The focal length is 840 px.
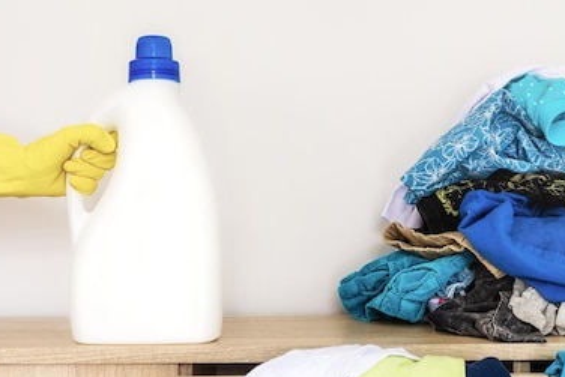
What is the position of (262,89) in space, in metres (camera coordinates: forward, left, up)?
(1.46, 0.03, 0.17)

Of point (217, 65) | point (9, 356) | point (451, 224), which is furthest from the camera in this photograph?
point (217, 65)

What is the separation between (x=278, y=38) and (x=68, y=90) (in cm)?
37

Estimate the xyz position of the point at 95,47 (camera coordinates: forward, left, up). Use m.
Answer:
(1.46, 0.32, 0.24)

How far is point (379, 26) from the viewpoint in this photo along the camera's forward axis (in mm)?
1469

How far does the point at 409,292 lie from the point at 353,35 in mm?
509

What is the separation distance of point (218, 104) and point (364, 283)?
0.41 metres

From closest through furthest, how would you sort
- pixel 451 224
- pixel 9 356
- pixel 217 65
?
pixel 9 356 < pixel 451 224 < pixel 217 65

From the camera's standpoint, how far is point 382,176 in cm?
146

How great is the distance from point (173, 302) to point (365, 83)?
0.60 metres

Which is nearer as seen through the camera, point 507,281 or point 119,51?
point 507,281

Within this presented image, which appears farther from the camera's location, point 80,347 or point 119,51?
point 119,51

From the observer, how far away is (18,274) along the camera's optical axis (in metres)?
1.45

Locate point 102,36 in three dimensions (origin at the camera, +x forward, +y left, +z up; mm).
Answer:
(1460, 307, 260)

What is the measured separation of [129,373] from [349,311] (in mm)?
437

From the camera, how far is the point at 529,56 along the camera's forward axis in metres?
1.47

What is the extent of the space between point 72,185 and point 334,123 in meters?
0.52

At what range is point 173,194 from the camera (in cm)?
105

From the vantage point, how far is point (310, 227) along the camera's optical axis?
4.78 ft

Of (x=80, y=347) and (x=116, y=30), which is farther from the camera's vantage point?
(x=116, y=30)

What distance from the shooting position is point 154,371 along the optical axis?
3.30 ft

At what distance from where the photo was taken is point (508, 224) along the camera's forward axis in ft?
3.51

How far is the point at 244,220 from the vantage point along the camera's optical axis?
1.46 meters
